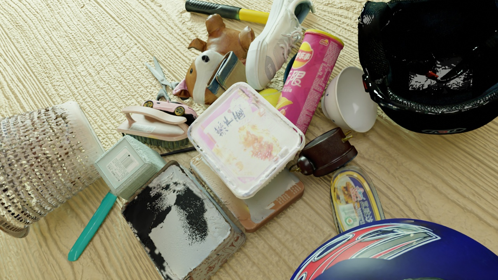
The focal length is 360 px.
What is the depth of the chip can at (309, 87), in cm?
62.5
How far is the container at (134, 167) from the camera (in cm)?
63.5
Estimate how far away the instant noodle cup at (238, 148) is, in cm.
57.9
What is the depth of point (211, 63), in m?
0.668
